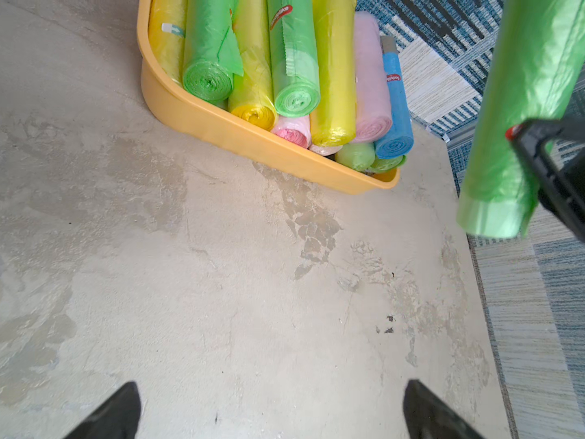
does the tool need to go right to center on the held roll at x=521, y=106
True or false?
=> true
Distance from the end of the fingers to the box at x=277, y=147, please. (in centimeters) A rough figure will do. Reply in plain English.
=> The box at x=277, y=147 lies roughly 22 centimeters from the fingertips.
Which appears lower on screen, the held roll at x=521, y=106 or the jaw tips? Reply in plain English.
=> In the picture, the jaw tips appear lower than the held roll at x=521, y=106.
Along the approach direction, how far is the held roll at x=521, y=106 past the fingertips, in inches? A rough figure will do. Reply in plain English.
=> The forward distance from the fingertips along the approach axis to the held roll at x=521, y=106 is 5 inches.
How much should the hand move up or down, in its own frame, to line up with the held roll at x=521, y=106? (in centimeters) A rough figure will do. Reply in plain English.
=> For the arm to point straight at the held roll at x=521, y=106, its up/down shift in the gripper's own frame is 8 centimeters up.
